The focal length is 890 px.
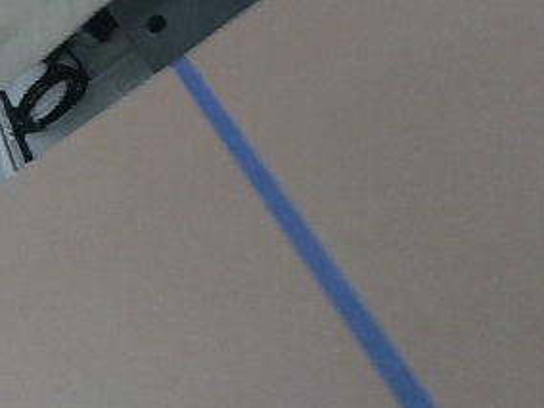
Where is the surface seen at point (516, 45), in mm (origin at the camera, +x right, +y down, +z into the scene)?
(109, -72, 405)

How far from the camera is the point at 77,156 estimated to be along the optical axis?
19.37 inches

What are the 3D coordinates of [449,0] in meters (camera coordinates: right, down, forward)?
(0.087, -0.100, 0.441)

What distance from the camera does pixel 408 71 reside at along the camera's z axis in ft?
1.39

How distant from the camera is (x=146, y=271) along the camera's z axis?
0.42 meters

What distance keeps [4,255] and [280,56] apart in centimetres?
18.2

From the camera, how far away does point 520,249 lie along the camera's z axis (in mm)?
343

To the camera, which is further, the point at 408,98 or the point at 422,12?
the point at 422,12

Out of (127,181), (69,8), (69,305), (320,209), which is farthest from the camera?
(69,8)

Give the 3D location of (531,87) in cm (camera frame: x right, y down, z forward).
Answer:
(11.0, -5.0, 38.6)

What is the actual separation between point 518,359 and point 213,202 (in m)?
0.17

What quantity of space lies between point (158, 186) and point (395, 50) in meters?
0.14

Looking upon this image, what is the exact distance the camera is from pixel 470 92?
0.40 m

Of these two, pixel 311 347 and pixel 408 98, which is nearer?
pixel 311 347

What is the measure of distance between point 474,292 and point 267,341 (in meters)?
0.09

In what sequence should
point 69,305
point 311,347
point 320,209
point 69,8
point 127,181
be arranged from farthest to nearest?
1. point 69,8
2. point 127,181
3. point 69,305
4. point 320,209
5. point 311,347

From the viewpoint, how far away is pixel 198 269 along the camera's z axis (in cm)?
40.7

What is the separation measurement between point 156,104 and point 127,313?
0.435 feet

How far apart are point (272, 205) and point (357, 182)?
41mm

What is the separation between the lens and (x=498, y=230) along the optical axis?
1.155ft

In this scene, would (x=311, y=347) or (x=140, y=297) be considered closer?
(x=311, y=347)

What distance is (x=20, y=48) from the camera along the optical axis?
1066 millimetres

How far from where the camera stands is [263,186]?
41.9 centimetres
